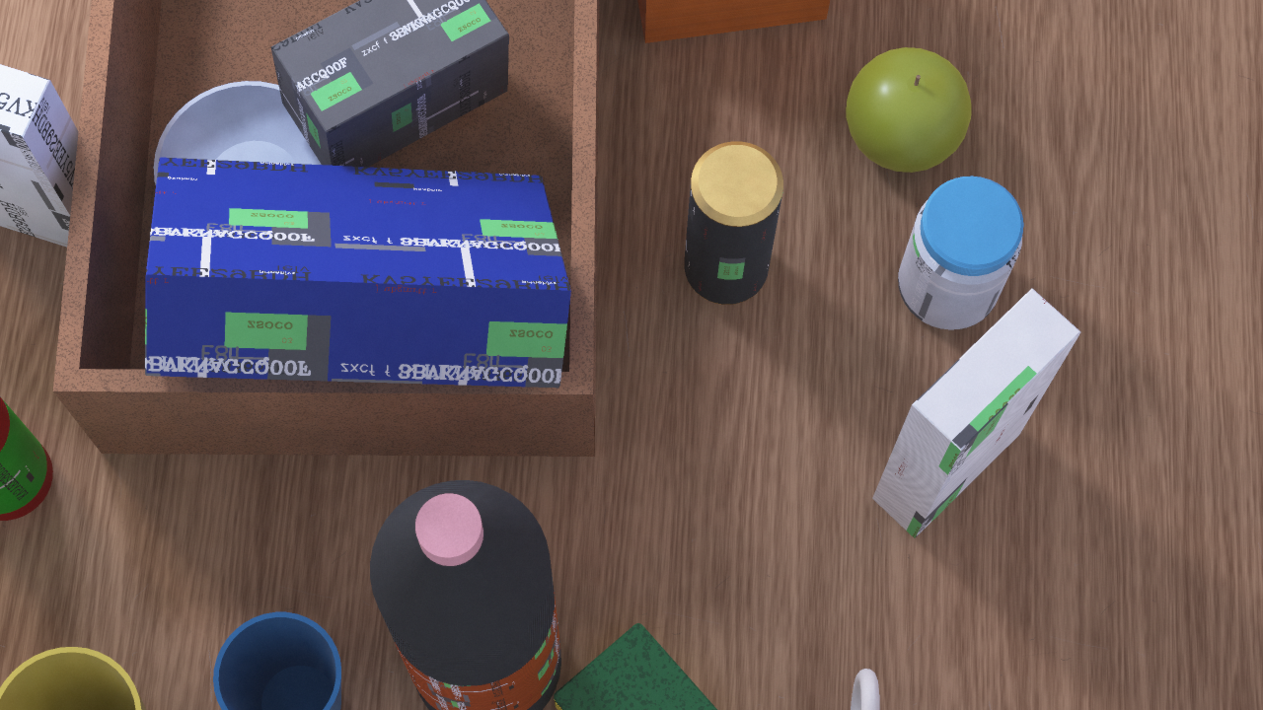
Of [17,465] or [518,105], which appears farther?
[518,105]

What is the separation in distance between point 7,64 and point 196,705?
0.44 meters

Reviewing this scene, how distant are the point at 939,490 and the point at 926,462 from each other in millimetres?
24

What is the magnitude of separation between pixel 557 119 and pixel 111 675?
453mm

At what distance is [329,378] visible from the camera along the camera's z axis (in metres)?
1.17

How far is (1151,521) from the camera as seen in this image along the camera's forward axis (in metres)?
1.29

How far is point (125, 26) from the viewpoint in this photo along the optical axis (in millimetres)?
1304

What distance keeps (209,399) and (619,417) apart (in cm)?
25.5

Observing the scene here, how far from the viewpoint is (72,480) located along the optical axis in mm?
1299

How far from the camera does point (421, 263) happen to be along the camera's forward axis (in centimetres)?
117.2

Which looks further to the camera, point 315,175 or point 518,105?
point 518,105

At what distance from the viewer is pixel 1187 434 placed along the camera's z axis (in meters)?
1.31

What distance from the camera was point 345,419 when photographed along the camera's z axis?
4.062ft

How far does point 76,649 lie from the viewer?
45.26 inches

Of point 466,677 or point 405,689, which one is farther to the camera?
point 405,689

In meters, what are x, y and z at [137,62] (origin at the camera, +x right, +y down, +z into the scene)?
(-0.308, -0.182, 1.336)

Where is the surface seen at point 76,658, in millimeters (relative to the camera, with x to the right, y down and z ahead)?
(-300, 164, 1159)
